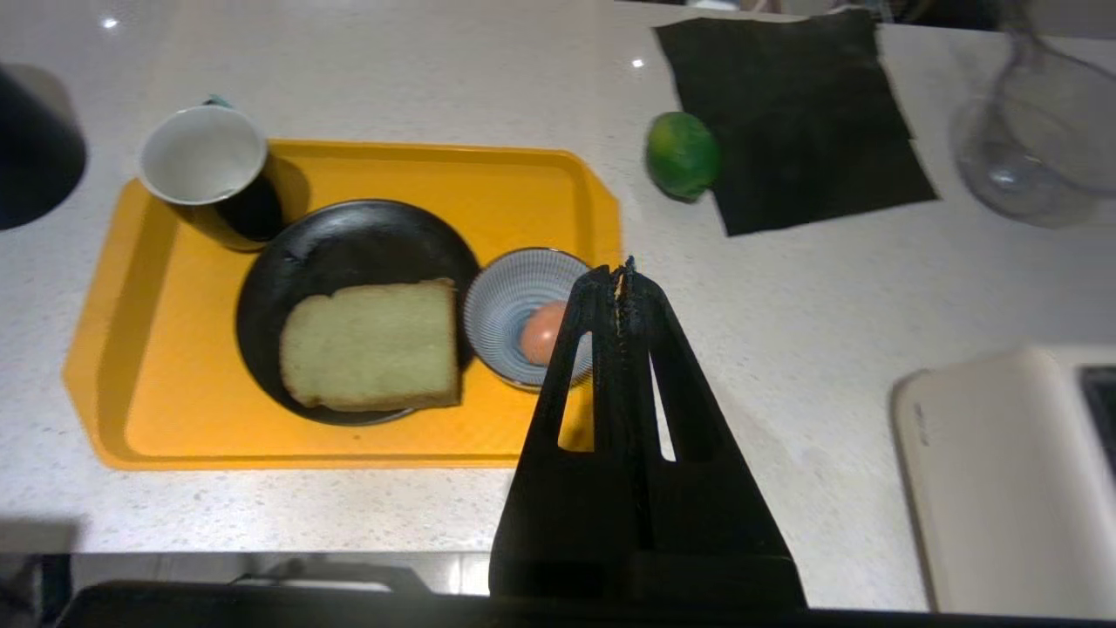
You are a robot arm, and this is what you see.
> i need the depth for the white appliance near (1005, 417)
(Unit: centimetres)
Estimated at 37.1 cm.
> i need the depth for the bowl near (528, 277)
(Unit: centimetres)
Estimated at 46.8 cm.
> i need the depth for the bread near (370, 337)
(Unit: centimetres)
Estimated at 44.6 cm.
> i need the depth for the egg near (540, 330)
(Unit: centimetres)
Estimated at 44.4 cm.
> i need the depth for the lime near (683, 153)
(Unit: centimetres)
Estimated at 51.3 cm.
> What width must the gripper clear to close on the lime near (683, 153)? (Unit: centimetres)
Maybe 6.7 cm.
